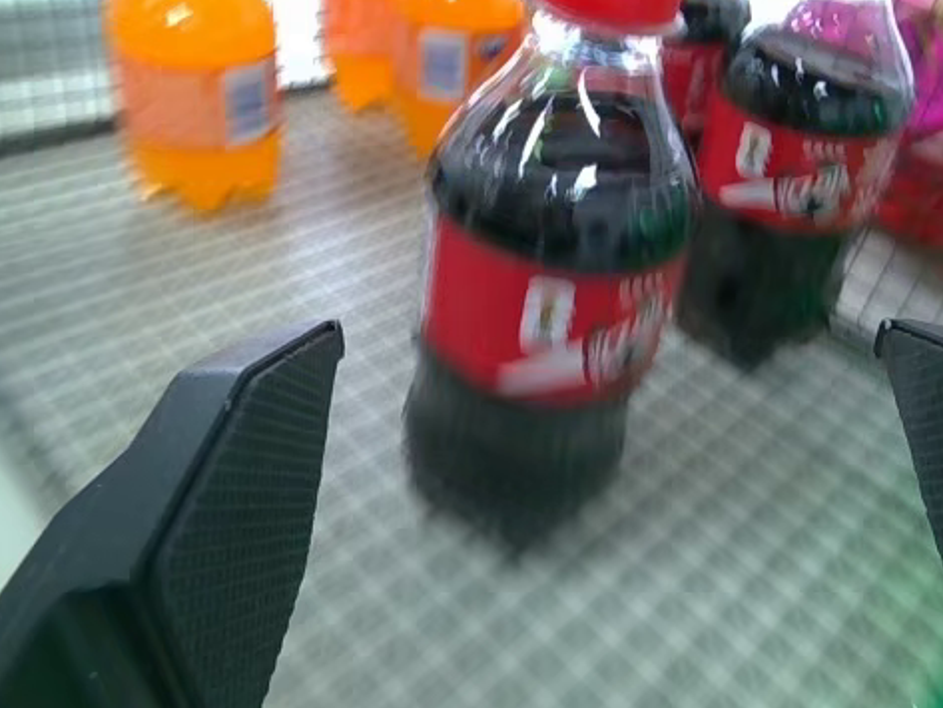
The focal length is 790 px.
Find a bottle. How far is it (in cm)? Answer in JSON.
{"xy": [812, 96], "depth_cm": 23.6}
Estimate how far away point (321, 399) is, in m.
0.093
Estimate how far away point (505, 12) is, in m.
0.361
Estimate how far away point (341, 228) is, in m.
0.333
